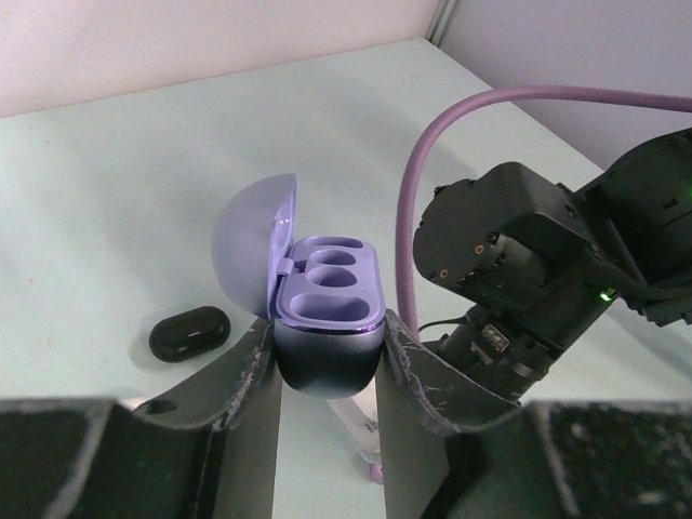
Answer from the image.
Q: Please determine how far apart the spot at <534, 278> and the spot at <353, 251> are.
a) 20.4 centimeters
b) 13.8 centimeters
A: b
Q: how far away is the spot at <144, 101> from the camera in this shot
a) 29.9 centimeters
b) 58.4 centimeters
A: b
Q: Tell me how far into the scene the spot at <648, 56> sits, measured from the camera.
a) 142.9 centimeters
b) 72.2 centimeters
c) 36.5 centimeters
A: b
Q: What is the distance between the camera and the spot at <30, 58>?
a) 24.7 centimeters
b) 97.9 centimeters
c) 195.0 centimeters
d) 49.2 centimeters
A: d
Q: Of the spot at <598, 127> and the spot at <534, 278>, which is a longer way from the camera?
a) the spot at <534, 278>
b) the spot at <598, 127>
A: b
